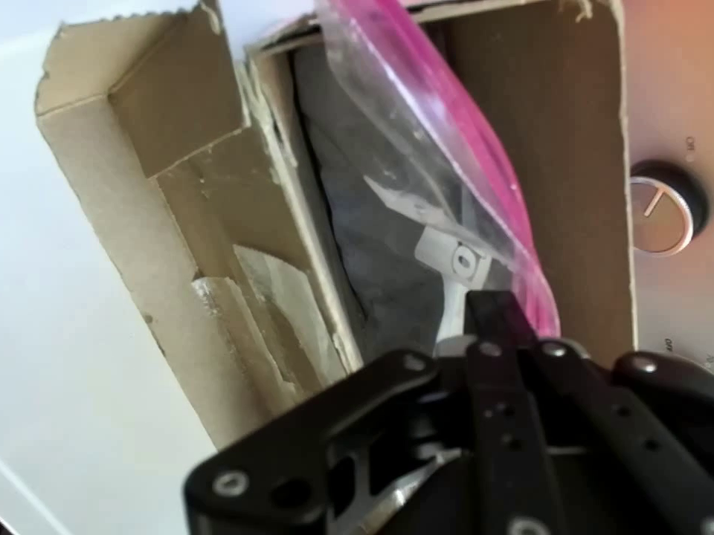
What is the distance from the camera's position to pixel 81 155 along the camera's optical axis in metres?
0.21

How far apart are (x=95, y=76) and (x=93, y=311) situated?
0.27 meters

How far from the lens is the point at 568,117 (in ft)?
0.58

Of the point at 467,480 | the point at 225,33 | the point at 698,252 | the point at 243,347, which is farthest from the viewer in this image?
the point at 698,252

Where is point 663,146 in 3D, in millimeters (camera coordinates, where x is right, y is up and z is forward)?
(157, 63, 272)

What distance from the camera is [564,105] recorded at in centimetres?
17.6

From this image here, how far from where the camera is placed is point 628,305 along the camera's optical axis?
0.20 metres

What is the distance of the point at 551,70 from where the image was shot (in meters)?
0.17

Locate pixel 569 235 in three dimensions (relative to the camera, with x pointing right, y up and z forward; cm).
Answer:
(8.2, 1.2, 20.6)

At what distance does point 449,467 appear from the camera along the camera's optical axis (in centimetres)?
9.2

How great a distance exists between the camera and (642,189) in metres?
0.28

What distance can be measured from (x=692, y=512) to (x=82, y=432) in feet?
1.60

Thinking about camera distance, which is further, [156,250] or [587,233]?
[156,250]

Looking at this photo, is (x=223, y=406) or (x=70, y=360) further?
(x=70, y=360)

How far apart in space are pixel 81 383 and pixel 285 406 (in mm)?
256

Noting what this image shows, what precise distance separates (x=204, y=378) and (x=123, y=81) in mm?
140

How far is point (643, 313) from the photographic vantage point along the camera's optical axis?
336 millimetres
